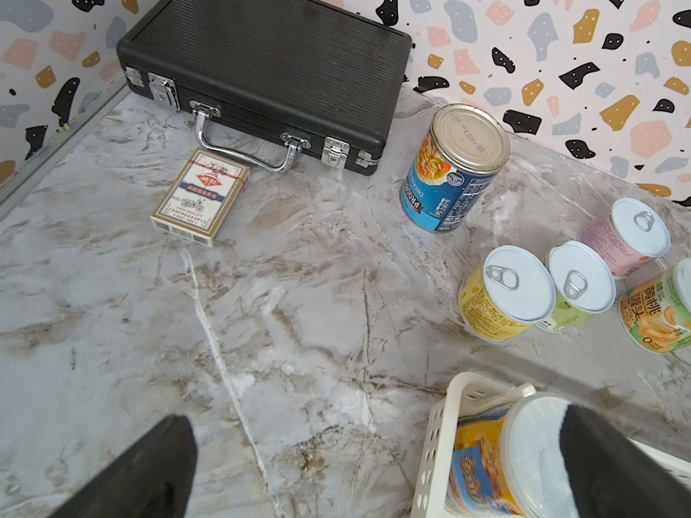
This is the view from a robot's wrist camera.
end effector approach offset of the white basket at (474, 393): 14.0 cm
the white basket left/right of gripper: right
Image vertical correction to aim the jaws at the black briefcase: up
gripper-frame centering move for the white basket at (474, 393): right: 7.3 cm, down: 15.7 cm
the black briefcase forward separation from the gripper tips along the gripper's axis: 39.8 cm
